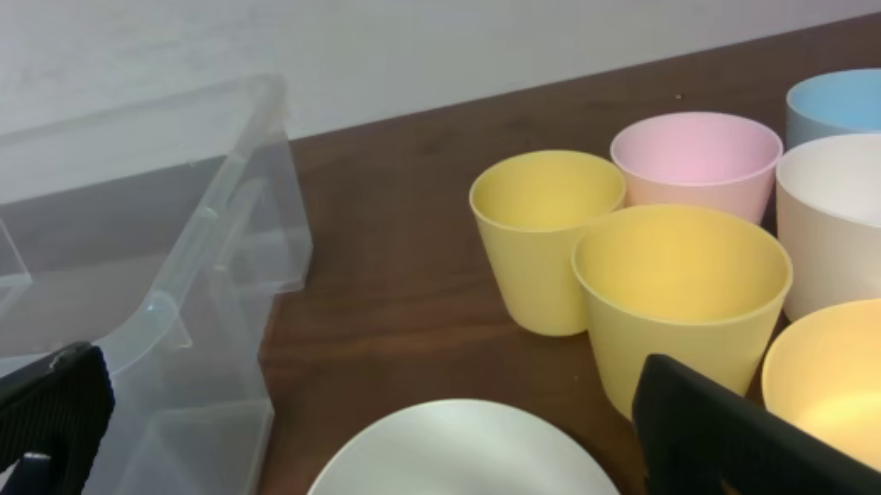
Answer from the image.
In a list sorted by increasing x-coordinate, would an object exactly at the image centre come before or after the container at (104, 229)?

After

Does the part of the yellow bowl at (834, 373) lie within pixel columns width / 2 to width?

Yes

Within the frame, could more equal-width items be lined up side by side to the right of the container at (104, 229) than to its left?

Yes

